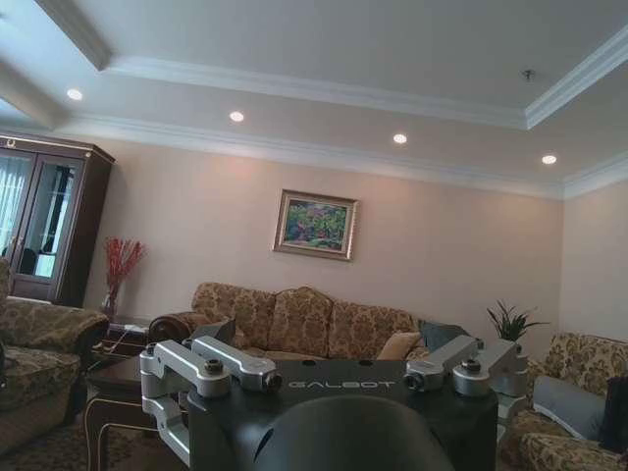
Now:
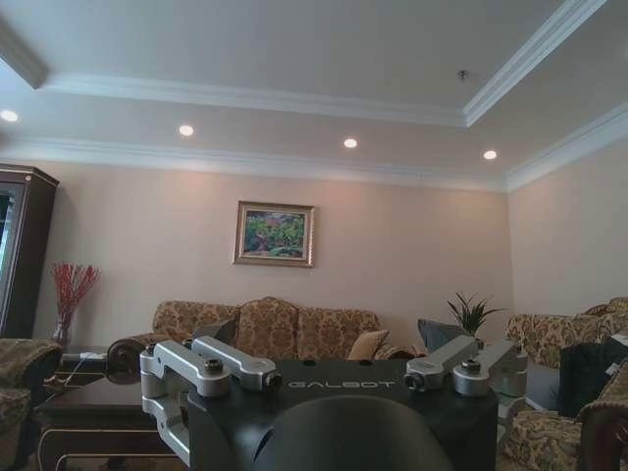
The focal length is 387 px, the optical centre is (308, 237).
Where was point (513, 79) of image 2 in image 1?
[585, 82]
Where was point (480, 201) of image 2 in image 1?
[533, 207]
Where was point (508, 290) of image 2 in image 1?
[554, 303]
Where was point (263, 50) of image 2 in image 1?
[319, 41]
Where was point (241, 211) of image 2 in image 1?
[284, 200]
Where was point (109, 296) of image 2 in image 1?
[153, 272]
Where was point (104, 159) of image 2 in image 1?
[157, 140]
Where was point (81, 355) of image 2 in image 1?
[126, 327]
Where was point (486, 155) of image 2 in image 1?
[545, 159]
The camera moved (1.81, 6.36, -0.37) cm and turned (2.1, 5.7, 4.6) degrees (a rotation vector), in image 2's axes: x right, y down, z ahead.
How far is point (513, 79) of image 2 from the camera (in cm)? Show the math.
Same point in image 1: (585, 82)
Lens distortion: small
With the camera's turn undone = (585, 82) rotated by (-2.1, -5.7, -4.6) degrees = (516, 88)
Shift in y = 88 − 79 = 9 px, too small to triangulate
Depth ≈ 270.3 cm
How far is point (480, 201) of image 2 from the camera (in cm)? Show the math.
Same point in image 1: (533, 207)
Lens distortion: small
With the camera's turn undone = (533, 207) rotated by (-2.1, -5.7, -4.6) degrees = (481, 207)
Shift in y = 207 − 201 = 6 px, too small to triangulate
Depth ≈ 436.0 cm
